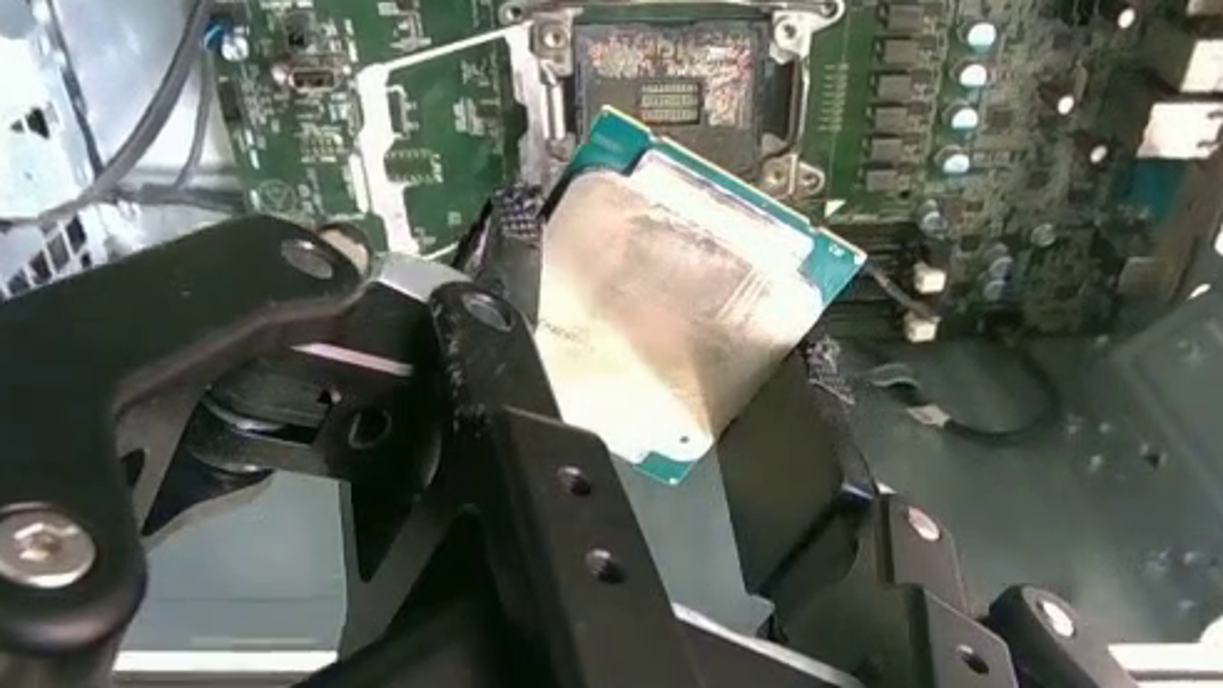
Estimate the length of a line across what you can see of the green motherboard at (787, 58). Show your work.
True size: about 28.4 cm
Endpoints: (220, 58), (1147, 58)
Size in pixels = 1147 - 220 = 927 px
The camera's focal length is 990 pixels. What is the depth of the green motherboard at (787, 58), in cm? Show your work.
Depth = focal length * true size / size in pixels = 990 * 28.4 / 927 = 30.3 cm
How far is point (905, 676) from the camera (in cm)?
8.9
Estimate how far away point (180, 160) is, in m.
0.34
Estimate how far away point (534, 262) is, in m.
0.13
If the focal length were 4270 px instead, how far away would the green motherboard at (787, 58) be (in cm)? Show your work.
Depth = focal length * true size / size in pixels = 4270 * 28.4 / 927 = 130.8 cm
